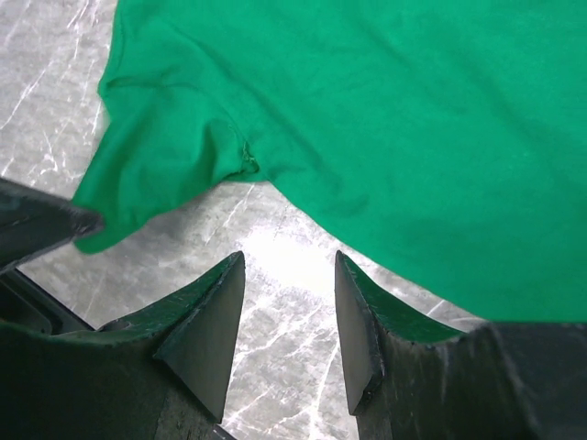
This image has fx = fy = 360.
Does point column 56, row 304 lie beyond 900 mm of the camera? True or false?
False
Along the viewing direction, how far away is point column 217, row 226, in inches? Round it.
12
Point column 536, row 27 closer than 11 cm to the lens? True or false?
False
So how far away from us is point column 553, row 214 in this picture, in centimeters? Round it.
21
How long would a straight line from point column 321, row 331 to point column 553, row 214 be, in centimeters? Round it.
17
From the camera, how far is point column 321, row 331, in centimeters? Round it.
27
